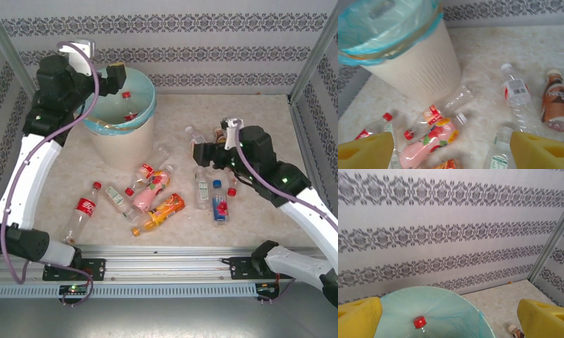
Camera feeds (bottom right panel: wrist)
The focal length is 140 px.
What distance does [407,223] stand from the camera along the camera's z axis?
421 mm

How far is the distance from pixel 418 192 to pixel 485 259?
41.9 cm

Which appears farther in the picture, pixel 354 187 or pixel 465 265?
pixel 465 265

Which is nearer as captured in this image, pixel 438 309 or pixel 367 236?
pixel 438 309

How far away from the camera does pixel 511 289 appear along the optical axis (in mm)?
773

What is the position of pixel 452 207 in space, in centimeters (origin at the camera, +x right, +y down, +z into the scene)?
(1.2, -15.3, 44.6)

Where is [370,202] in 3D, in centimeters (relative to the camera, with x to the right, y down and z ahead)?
(-20.1, -13.4, 35.6)

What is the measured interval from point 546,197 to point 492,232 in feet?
0.896

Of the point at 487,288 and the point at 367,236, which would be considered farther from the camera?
the point at 487,288

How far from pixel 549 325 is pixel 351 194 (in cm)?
42.7

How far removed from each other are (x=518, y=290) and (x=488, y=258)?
296 mm

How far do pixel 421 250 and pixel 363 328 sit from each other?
0.421m

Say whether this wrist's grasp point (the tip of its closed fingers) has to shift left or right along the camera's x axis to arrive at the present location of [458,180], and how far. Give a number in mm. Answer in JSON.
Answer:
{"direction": "right", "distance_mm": 26}

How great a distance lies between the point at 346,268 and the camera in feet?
1.391

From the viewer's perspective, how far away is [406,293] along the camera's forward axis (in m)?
0.322

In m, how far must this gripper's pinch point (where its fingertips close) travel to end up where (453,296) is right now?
0.235

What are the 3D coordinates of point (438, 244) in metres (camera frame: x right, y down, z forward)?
(-0.037, -0.037, 0.505)

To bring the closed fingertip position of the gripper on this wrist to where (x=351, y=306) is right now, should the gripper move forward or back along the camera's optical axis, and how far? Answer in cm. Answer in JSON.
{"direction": "back", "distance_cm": 1.7}

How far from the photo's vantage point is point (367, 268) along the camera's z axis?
17.75 inches

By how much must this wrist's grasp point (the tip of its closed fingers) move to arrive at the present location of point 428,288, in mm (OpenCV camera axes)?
(-49, 47, 235)

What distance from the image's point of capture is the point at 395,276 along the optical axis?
1.674 ft

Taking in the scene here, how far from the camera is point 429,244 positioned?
1.606ft

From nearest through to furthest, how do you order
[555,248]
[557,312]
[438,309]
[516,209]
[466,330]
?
[557,312], [466,330], [438,309], [516,209], [555,248]

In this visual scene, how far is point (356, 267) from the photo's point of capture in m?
0.435

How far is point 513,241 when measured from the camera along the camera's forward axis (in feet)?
2.133

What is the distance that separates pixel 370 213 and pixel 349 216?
0.052 metres

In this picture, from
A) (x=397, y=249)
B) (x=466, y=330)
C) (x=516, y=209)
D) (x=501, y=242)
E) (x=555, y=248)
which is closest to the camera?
(x=466, y=330)
